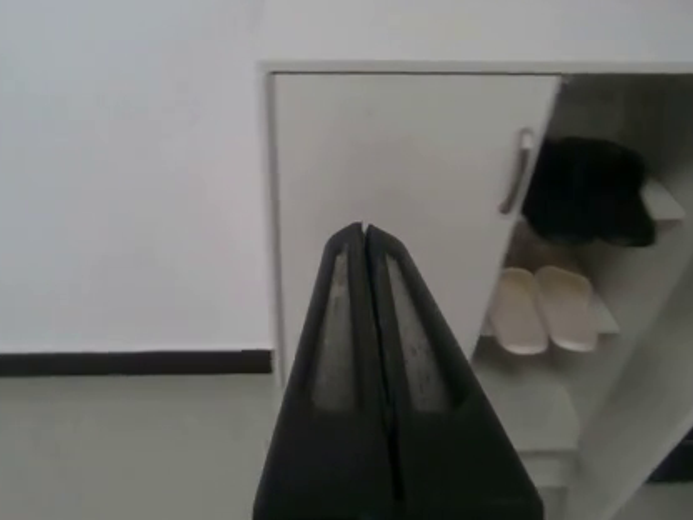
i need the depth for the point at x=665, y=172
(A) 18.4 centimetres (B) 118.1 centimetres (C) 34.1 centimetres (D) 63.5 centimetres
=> (D) 63.5 centimetres
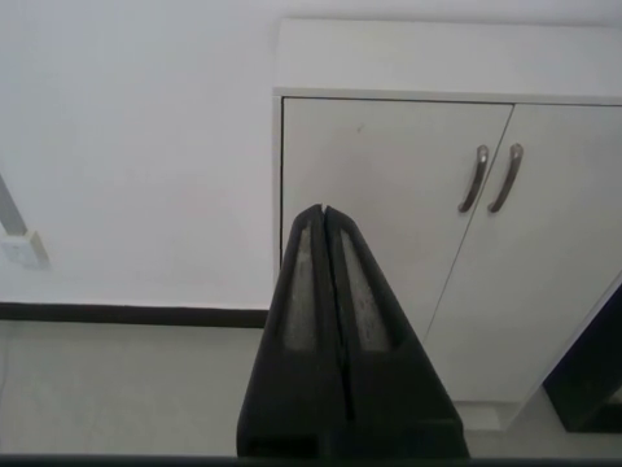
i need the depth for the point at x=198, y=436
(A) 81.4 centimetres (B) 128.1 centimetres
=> (A) 81.4 centimetres
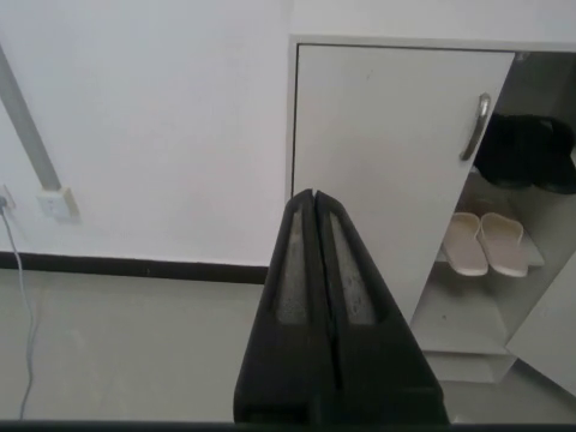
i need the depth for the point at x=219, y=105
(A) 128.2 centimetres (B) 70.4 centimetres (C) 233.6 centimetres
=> (B) 70.4 centimetres
